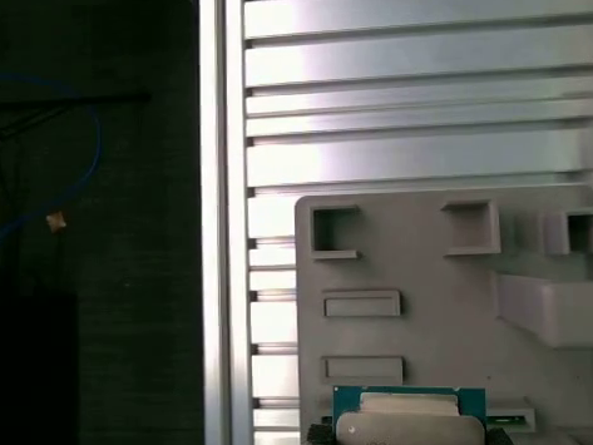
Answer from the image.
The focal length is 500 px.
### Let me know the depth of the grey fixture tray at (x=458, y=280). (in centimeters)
35.0 centimeters or so.

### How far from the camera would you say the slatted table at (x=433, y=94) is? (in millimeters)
Roughly 373 millimeters from the viewpoint.

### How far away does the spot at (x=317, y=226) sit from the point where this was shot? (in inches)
The depth is 13.9 inches.

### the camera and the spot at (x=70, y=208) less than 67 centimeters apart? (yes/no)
No

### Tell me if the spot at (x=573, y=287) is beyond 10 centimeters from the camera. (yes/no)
Yes

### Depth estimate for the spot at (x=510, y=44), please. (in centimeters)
Its depth is about 36.3 centimeters.

